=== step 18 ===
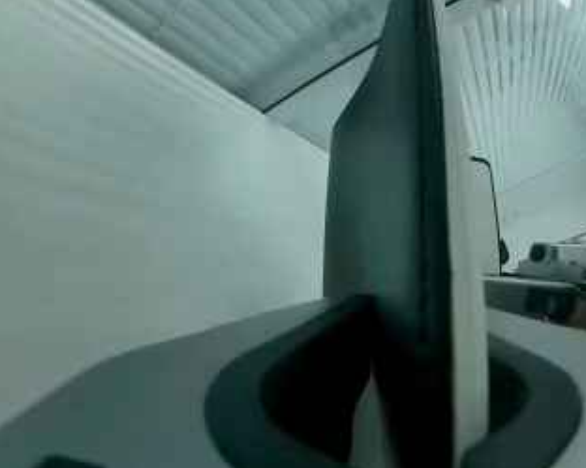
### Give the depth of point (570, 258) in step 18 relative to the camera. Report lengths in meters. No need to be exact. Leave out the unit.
0.17

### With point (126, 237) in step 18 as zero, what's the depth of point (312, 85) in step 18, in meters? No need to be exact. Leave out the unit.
0.13

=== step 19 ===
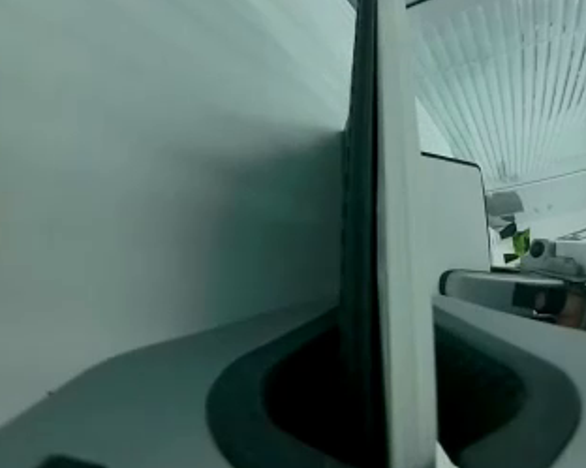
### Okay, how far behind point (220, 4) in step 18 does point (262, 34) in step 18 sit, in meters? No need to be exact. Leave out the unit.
0.04

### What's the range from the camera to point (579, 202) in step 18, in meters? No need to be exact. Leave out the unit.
2.29

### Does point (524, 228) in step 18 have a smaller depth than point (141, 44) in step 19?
Nope.

